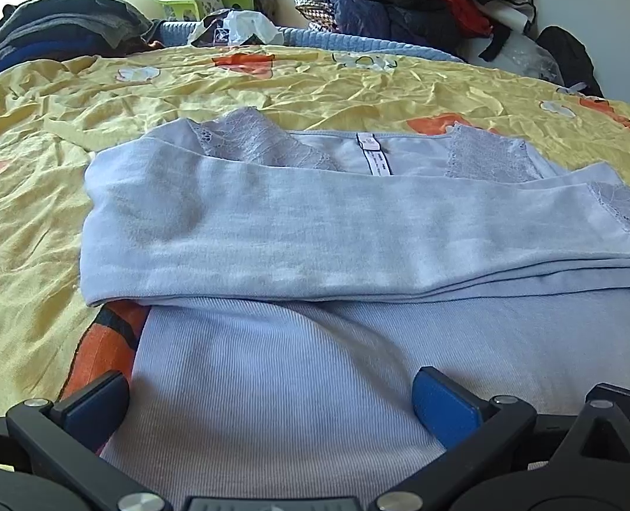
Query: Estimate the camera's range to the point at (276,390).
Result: 6 inches
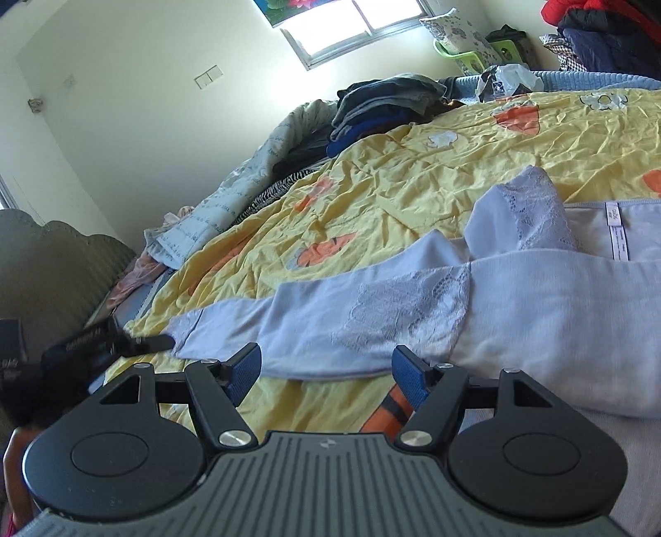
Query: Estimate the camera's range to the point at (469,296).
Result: 7 inches
